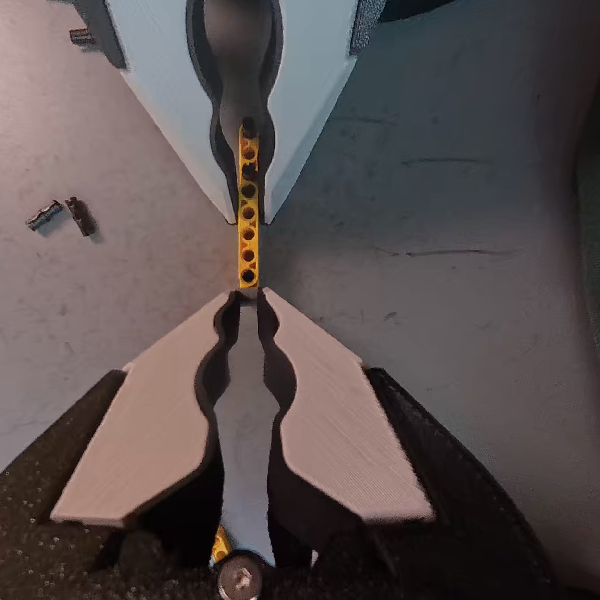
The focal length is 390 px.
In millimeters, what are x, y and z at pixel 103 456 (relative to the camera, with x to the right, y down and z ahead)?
(-38, 30, 67)

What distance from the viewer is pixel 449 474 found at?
0.238 feet

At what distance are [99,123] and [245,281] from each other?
9.0cm

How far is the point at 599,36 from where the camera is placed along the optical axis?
0.178m

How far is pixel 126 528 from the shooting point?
0.183 feet

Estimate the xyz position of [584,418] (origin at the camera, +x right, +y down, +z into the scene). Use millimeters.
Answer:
(124, 56, 186)

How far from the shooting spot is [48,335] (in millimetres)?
160

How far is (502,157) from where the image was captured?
17.7 cm

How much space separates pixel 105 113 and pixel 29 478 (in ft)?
0.493

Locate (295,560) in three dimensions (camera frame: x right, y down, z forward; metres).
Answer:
(-0.003, 0.127, 0.176)

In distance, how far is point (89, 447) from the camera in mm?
68

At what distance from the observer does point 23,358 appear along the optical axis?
15.9cm

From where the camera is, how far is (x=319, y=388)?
90 millimetres

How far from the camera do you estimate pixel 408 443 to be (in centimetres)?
7.8
